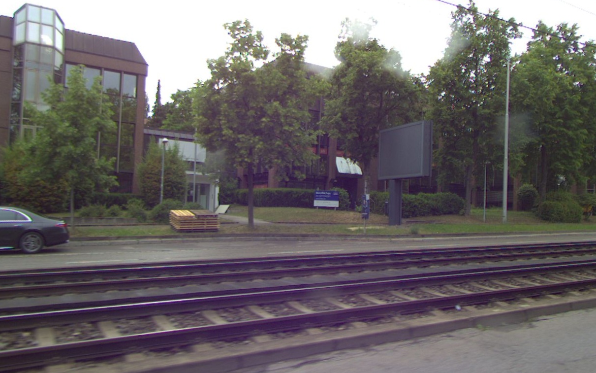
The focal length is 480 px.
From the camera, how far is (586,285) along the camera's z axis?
28.1ft

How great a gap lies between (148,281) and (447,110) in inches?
1163

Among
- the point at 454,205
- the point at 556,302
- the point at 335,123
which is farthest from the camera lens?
the point at 454,205

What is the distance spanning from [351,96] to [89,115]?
1573cm

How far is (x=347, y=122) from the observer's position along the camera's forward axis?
28528mm

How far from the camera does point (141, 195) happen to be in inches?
1211

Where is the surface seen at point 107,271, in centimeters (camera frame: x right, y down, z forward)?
(-370, 158, 925)

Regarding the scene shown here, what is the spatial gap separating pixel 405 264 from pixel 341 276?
266 cm

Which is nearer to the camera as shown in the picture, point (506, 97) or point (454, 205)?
point (506, 97)

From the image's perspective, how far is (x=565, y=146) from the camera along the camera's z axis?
37290mm

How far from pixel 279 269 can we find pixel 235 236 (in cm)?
1251

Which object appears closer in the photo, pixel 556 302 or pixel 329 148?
pixel 556 302

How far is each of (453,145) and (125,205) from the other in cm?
2362

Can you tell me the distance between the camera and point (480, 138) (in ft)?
121

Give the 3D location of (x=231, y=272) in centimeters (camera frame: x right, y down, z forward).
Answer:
(-124, 153, 890)

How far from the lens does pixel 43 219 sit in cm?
1585

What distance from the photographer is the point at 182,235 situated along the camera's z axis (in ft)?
67.4

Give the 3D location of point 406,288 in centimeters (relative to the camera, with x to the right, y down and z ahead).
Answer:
(181, 165, 815)

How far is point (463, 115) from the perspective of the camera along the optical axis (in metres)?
33.9

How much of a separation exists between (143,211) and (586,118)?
34932mm

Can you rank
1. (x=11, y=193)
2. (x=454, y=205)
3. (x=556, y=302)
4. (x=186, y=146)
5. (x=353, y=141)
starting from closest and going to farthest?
(x=556, y=302)
(x=11, y=193)
(x=353, y=141)
(x=454, y=205)
(x=186, y=146)

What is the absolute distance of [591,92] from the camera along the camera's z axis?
37774 millimetres

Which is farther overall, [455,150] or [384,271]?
[455,150]
